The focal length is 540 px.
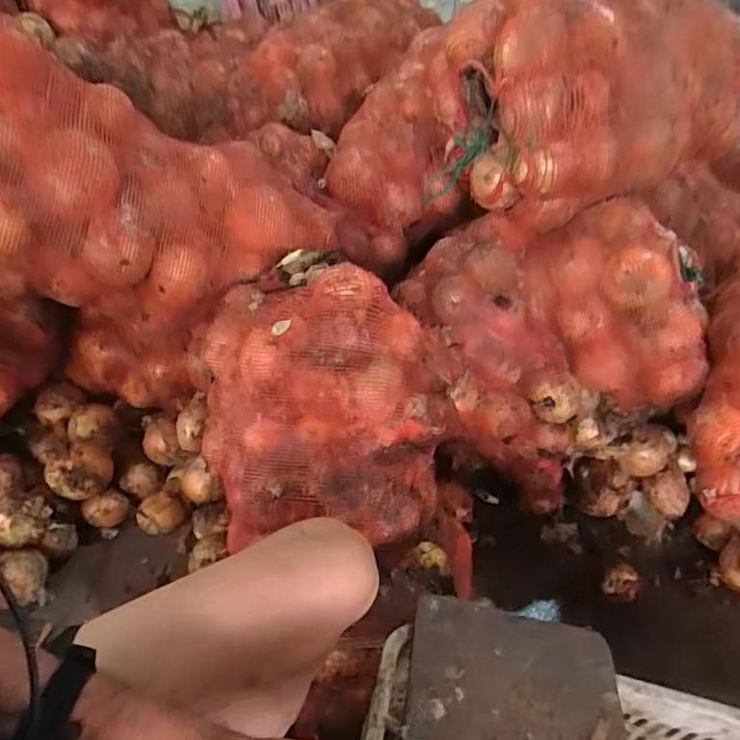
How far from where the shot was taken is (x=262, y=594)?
41.1 cm

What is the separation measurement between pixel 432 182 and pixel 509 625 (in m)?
0.75

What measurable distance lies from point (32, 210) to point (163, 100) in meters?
0.57

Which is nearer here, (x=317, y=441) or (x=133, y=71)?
(x=317, y=441)

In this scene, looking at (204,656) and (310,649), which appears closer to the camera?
(204,656)

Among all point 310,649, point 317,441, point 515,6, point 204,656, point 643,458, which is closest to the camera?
point 204,656

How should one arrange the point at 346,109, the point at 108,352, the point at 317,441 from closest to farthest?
the point at 317,441 → the point at 108,352 → the point at 346,109

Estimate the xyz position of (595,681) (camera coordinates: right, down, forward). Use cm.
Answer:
(21.3, 29.7, 50.9)

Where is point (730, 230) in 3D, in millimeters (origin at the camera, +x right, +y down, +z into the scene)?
(814, -309, 1331)

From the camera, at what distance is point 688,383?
2.714 feet

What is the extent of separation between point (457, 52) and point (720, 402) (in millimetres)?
611

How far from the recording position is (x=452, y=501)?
943 mm

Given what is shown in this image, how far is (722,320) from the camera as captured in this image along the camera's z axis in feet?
2.79

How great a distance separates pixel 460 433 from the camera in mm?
964

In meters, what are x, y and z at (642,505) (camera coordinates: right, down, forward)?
(0.500, 0.254, 1.027)

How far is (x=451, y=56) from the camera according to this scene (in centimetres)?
84.2

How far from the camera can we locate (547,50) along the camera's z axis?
76.2 cm

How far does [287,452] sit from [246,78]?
0.95 metres

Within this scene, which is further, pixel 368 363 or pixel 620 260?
pixel 620 260

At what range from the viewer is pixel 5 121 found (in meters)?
0.66

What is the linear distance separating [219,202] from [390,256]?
0.40 metres

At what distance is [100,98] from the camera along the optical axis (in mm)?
759

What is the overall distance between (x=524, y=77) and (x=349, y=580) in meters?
0.69
